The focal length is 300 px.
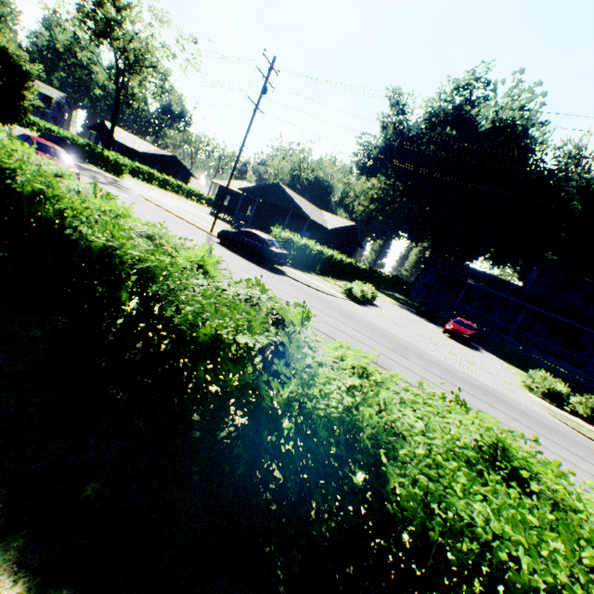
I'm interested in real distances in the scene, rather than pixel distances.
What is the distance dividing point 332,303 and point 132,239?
1228cm

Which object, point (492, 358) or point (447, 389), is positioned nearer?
point (447, 389)

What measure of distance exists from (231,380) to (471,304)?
35.9m

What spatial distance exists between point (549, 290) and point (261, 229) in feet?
108

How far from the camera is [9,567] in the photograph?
5.99 feet

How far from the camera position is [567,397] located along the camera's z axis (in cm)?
1417

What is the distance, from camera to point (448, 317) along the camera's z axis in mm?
29094

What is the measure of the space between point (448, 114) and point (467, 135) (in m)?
7.77

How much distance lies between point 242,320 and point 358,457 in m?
1.30

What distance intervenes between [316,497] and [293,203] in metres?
32.4

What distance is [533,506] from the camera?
177 centimetres

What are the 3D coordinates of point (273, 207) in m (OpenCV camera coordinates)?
(-3.16, -11.96, 39.66)

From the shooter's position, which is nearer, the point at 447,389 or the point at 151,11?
the point at 447,389

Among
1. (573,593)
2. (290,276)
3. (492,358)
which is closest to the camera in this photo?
(573,593)

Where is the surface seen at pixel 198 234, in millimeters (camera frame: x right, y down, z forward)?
(-6225, -3945, 18703)

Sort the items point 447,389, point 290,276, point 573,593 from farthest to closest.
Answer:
point 290,276 > point 447,389 > point 573,593

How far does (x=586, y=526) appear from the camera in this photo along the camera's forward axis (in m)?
1.73

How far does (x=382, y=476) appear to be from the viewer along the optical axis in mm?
1772

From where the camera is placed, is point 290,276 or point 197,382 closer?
point 197,382

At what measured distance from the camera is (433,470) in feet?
5.62

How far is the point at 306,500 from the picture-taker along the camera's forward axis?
1.92 meters

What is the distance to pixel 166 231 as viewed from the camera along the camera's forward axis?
420 cm

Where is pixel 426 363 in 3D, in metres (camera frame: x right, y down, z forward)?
(5.04, 2.59, 11.57)
